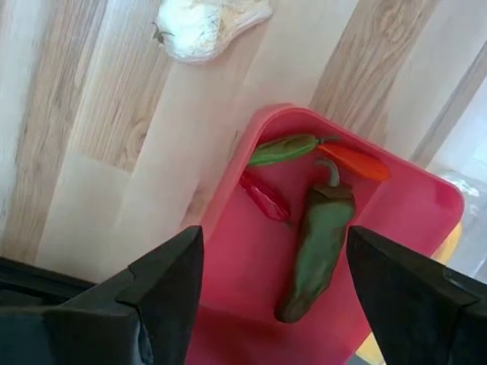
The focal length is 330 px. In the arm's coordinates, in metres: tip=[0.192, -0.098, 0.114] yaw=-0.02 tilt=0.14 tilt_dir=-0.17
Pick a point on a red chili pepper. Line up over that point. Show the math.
Red chili pepper: at (264, 194)
Spot straight below the gripper: (237, 151)
Offset right in the image ≈ 0.018 m
Offset up in the image ≈ -0.031 m
Image right, in the arm's axes = (cos(yaw), sin(yaw)) = (cos(-0.02), sin(-0.02)) = (1.000, -0.020)
Image up, in the arm's axes = (-sin(yaw), cos(yaw)) = (0.020, 1.000)
Move = offset right × image right + offset up × image up = 0.018 × (1.000, -0.020) + (-0.031) × (0.020, 1.000) = (0.017, -0.031) m
New position = tip + move = (0.192, -0.098) + (0.017, -0.031) = (0.209, -0.129) m
Length of the move = √(0.017² + (-0.031)²) = 0.035 m
Already lined up (within 0.02 m)? 0.035 ≥ 0.02, so no
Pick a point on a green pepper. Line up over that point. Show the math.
Green pepper: at (331, 202)
Spot straight below the gripper: (237, 151)
Offset right in the image ≈ 0.056 m
Offset up in the image ≈ -0.028 m
Image right, in the arm's axes = (cos(yaw), sin(yaw)) = (cos(-0.02), sin(-0.02)) = (1.000, -0.020)
Image up, in the arm's axes = (-sin(yaw), cos(yaw)) = (0.020, 1.000)
Move = offset right × image right + offset up × image up = 0.056 × (1.000, -0.020) + (-0.028) × (0.020, 1.000) = (0.055, -0.029) m
New position = tip + move = (0.192, -0.098) + (0.055, -0.029) = (0.247, -0.127) m
Length of the move = √(0.055² + (-0.029)²) = 0.062 m
Already lined up (within 0.02 m)? 0.062 ≥ 0.02, so no
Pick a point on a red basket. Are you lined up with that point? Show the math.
Red basket: at (410, 206)
Spot straight below the gripper: (237, 151)
Offset right in the image ≈ 0.110 m
Offset up in the image ≈ -0.034 m
Image right, in the arm's axes = (cos(yaw), sin(yaw)) = (cos(-0.02), sin(-0.02)) = (1.000, -0.020)
Image up, in the arm's axes = (-sin(yaw), cos(yaw)) = (0.020, 1.000)
Move = offset right × image right + offset up × image up = 0.110 × (1.000, -0.020) + (-0.034) × (0.020, 1.000) = (0.109, -0.036) m
New position = tip + move = (0.192, -0.098) + (0.109, -0.036) = (0.301, -0.134) m
Length of the move = √(0.109² + (-0.036)²) = 0.115 m
Lined up (within 0.02 m)? 0.115 ≥ 0.02, so no
